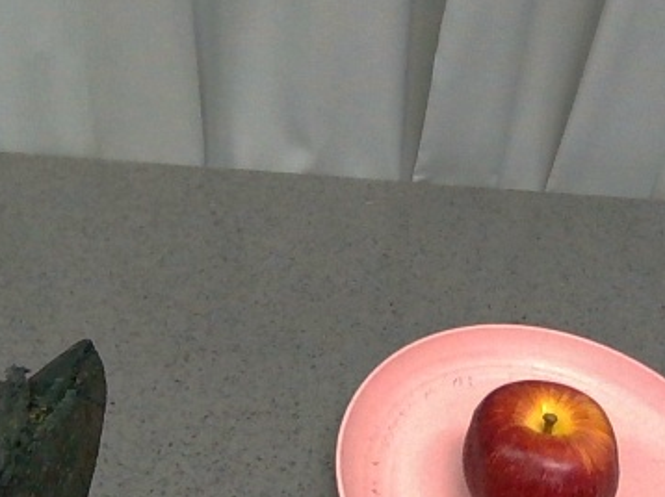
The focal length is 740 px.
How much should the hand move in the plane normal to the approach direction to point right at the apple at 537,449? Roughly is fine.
Go 3in to the right and 8in down.
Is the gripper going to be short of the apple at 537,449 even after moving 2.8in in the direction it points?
Yes
